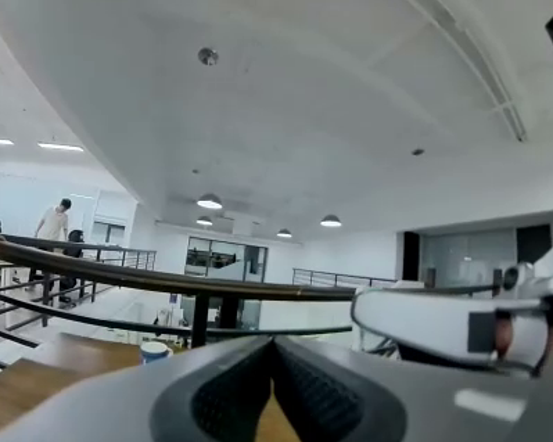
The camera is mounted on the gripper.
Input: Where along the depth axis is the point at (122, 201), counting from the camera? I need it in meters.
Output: 4.38
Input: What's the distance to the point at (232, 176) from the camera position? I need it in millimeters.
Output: 5033
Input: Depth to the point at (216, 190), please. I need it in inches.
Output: 224
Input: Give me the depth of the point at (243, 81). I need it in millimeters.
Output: 2559
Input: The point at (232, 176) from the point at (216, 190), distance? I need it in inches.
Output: 35
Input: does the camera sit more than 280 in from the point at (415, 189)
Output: No
